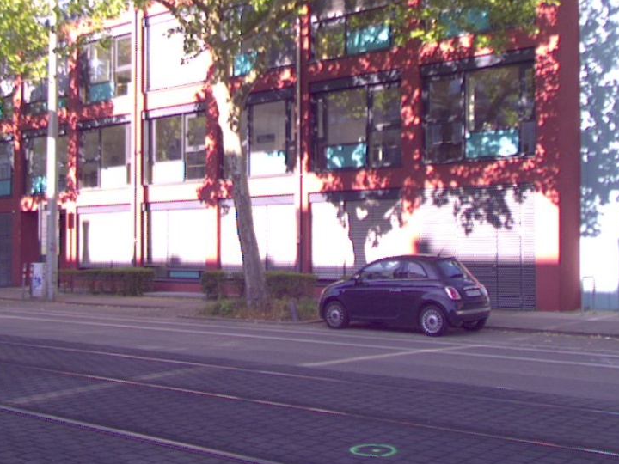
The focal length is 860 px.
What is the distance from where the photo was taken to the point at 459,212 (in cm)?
2230

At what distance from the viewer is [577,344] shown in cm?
1496

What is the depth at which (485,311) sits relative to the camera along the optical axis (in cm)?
1630

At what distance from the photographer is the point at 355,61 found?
24230mm

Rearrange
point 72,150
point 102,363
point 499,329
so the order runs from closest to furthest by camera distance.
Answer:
1. point 102,363
2. point 499,329
3. point 72,150

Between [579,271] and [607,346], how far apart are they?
23.5 ft

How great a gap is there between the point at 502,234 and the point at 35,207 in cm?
1990

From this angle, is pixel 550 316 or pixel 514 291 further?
pixel 514 291

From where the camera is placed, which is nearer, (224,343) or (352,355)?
(352,355)

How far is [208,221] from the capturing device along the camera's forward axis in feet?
91.1

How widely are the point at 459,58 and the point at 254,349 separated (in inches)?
462

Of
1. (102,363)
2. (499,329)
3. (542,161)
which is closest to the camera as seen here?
(102,363)

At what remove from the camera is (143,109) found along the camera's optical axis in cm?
2979

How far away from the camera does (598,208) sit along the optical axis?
70.5ft

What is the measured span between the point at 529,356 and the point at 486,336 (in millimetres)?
3420

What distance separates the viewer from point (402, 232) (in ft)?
76.2

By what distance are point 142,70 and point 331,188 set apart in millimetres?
9528

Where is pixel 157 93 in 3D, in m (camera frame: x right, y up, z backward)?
(-5.27, 4.67, -29.43)

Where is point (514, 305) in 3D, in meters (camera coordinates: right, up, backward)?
(4.97, -1.75, -21.28)

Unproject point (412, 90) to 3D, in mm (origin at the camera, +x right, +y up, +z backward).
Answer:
(2717, 3668, -23108)

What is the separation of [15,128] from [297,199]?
15358 mm

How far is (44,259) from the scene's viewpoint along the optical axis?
31.2 m

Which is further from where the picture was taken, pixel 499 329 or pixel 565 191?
pixel 565 191
